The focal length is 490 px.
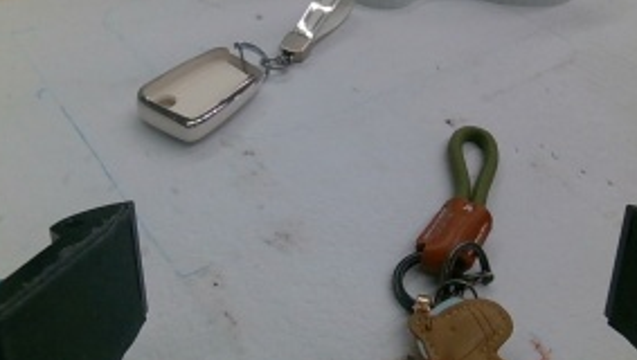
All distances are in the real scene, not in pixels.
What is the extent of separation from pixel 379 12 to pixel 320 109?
5.40 inches

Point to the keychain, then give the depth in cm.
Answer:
(462, 298), 17.4 cm

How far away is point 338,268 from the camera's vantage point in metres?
0.19

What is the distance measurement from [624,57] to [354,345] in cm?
32.4

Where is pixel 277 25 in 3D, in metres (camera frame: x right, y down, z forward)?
(-0.027, -0.104, 0.332)

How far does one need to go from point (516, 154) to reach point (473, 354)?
132 millimetres

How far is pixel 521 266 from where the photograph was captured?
20.1 cm

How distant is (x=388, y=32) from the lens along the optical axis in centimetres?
34.2

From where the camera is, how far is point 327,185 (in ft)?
0.73

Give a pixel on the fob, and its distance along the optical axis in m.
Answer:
(199, 95), 0.242 m

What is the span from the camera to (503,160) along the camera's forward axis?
0.826 ft

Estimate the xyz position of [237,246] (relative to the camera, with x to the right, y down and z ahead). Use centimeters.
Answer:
(-3.2, 2.6, 19.3)

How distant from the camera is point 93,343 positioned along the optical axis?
7.3 cm

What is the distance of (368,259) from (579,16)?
33.3 cm

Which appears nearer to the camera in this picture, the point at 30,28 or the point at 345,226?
the point at 345,226

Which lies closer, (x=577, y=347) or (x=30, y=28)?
(x=577, y=347)

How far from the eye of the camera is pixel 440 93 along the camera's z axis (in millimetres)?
292

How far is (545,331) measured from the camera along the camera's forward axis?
180 millimetres
